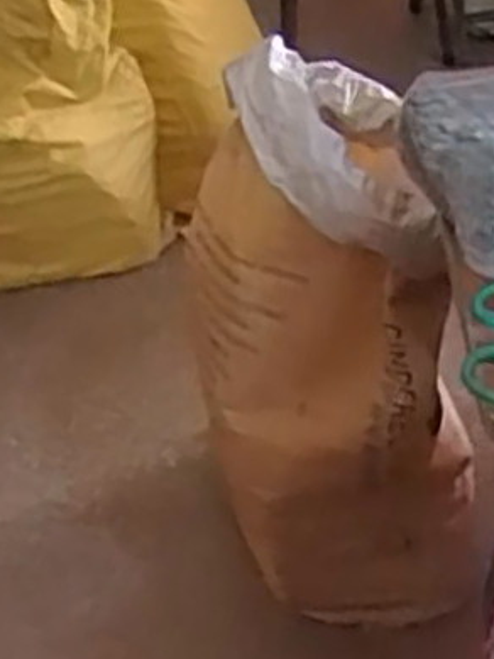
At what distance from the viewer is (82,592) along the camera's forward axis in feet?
4.856

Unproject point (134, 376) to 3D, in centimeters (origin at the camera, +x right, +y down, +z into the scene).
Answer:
(-16.6, 6.8, 176.2)

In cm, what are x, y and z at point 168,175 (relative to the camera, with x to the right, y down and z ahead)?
(-13.6, -26.6, 203.7)

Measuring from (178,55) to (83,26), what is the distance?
205 millimetres

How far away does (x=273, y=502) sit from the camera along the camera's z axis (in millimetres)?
1290

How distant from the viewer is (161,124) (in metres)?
1.980

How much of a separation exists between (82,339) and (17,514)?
37.2 cm

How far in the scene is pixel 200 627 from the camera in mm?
1402

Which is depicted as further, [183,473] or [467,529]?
[183,473]

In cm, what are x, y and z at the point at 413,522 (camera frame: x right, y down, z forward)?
(16.9, 19.4, 122.4)

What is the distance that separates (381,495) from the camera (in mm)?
1207

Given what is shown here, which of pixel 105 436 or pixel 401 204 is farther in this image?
pixel 105 436

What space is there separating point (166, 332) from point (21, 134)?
0.367 metres

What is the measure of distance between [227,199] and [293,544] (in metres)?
0.385

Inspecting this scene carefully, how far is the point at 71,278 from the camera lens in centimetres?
195.9

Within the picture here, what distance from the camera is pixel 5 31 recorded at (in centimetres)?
165.3

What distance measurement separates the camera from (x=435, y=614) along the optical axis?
1.333 metres

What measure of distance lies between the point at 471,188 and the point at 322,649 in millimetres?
760

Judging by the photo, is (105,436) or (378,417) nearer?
(378,417)

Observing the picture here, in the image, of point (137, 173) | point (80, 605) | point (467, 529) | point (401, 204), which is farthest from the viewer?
point (137, 173)

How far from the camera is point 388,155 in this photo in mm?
1318

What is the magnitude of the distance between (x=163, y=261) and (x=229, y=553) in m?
0.614

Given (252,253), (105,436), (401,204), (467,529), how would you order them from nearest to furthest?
(401,204), (252,253), (467,529), (105,436)
